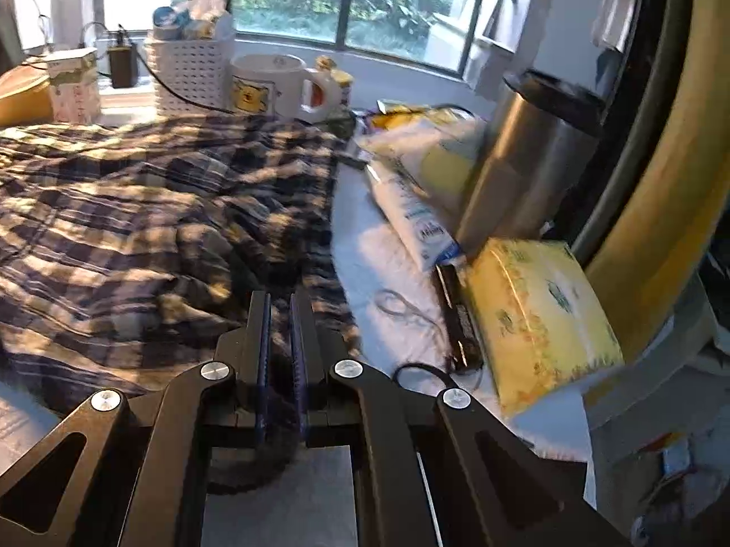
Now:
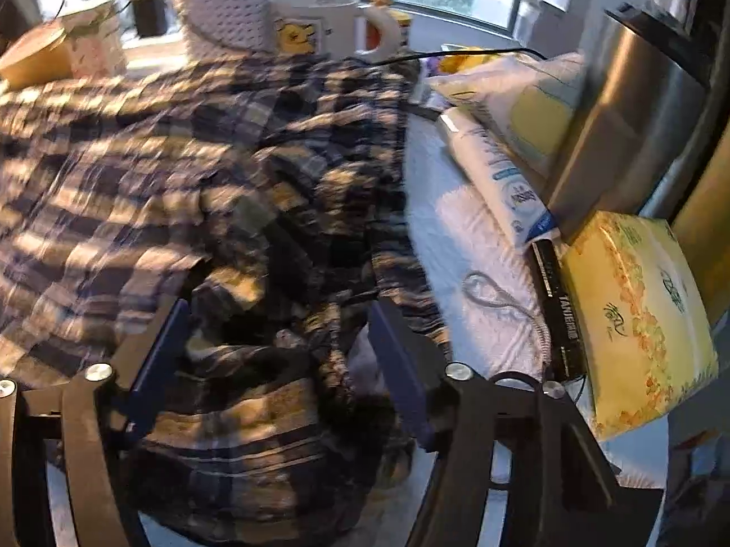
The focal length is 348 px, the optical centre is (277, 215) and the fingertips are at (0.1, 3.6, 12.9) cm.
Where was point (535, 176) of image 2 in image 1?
[446, 213]
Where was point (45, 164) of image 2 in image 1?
[42, 198]
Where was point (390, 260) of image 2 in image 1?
[316, 281]
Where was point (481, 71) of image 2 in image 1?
[399, 132]
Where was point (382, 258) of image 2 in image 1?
[310, 280]
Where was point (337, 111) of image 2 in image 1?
[281, 165]
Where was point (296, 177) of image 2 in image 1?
[247, 219]
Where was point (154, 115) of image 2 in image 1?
[134, 164]
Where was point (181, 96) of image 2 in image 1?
[155, 148]
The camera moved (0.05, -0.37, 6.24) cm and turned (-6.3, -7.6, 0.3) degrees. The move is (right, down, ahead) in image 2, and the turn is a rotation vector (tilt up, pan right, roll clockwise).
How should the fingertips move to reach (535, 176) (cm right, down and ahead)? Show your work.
Match in image 1: (446, 213)
Lens distortion: too large to triangulate
Estimated depth ≈ 20.1 cm
Right of the camera ≈ 18.8 cm
Down from the camera ≈ -2.9 cm
From the fingertips = (right, down, depth) - fingertips = (18.8, -2.9, 20.1) - (0.1, 3.6, 12.9) = (18.7, -6.5, 7.2) cm
Between the fingers? no
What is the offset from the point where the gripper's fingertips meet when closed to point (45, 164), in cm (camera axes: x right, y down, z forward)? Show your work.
Match in image 1: (42, 198)
Lens distortion: too large to triangulate
Estimated depth ≈ 23.5 cm
Right of the camera ≈ -18.8 cm
Down from the camera ≈ -4.1 cm
From the fingertips = (right, down, depth) - fingertips = (-18.8, -4.1, 23.5) - (0.1, 3.6, 12.9) = (-18.9, -7.7, 10.6) cm
Between the fingers? no
